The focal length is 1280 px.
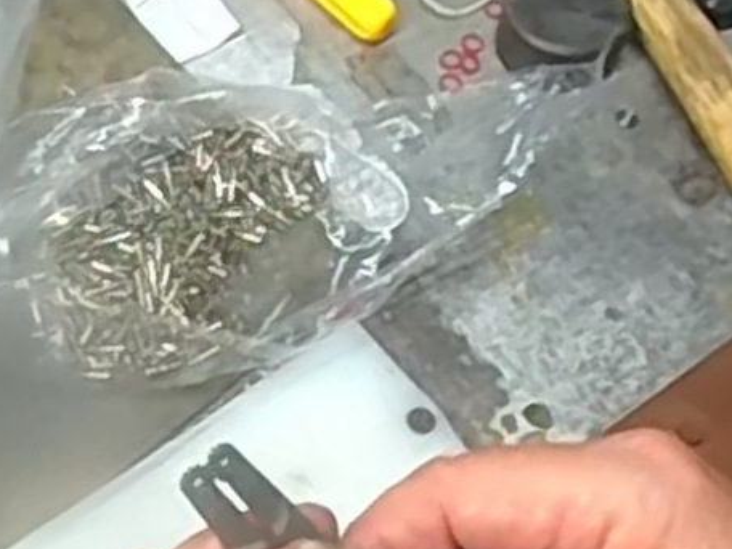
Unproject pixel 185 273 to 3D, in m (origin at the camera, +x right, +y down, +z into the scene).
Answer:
(-0.052, 0.000, 0.366)

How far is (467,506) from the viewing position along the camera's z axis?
25.0 centimetres

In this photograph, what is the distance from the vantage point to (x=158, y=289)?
0.361 metres

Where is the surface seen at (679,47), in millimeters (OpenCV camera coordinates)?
(96, -71, 421)

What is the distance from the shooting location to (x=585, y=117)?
1.381 ft

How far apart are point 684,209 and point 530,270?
5.3 centimetres

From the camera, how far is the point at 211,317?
0.362 m

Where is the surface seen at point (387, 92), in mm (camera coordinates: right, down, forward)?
(6, -59, 421)

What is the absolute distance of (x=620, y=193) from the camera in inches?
16.03

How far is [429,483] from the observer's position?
255 millimetres

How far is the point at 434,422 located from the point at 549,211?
0.275ft

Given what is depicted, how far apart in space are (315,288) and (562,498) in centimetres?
14.2

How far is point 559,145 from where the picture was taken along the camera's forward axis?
41.3cm

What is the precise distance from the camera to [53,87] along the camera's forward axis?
0.397 meters

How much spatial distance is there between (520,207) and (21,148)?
15.2cm

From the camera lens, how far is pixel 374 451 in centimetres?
34.7

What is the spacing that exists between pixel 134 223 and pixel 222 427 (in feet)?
0.221
